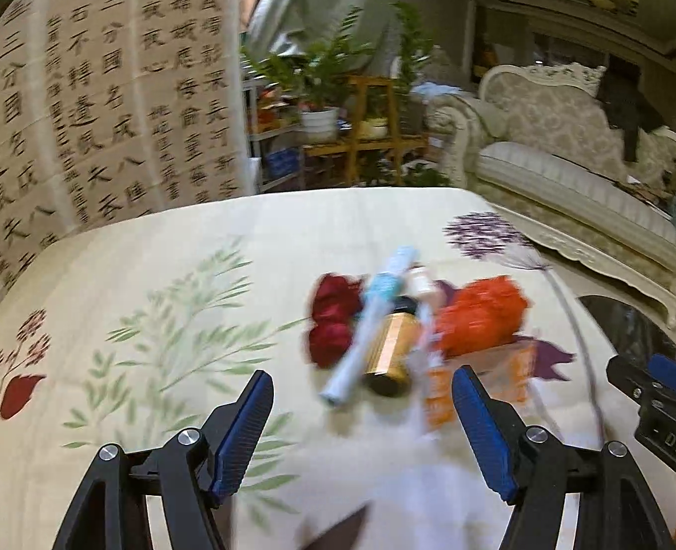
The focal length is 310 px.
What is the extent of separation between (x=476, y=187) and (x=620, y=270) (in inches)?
35.86

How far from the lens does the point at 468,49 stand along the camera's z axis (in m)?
3.42

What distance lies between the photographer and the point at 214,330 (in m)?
0.22

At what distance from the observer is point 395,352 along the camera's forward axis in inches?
6.78

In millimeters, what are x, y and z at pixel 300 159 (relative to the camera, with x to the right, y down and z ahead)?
(-190, -575, 1441)

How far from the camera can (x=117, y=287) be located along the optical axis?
0.26m

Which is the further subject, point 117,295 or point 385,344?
point 117,295

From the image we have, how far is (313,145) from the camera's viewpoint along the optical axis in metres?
1.13

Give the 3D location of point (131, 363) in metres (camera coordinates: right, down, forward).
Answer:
(-0.161, 0.064, 0.189)

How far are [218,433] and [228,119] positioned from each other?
1.03m

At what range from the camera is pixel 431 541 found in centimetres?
10.0

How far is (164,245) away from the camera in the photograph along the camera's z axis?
1.058 feet

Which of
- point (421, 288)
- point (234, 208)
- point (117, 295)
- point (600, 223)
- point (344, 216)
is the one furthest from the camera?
point (600, 223)

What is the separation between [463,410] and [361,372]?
0.256 feet

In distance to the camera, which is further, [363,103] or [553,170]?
[553,170]

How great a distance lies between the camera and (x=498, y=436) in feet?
0.23

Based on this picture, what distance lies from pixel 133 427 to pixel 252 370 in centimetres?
9.5

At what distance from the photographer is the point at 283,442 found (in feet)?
0.49

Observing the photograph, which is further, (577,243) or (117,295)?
(577,243)

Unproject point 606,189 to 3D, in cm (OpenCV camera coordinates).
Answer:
(129.6, -45.8, 101.7)

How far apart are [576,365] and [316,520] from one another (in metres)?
0.21

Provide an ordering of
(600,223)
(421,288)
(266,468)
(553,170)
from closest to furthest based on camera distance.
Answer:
1. (266,468)
2. (421,288)
3. (600,223)
4. (553,170)

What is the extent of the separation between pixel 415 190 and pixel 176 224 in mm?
333
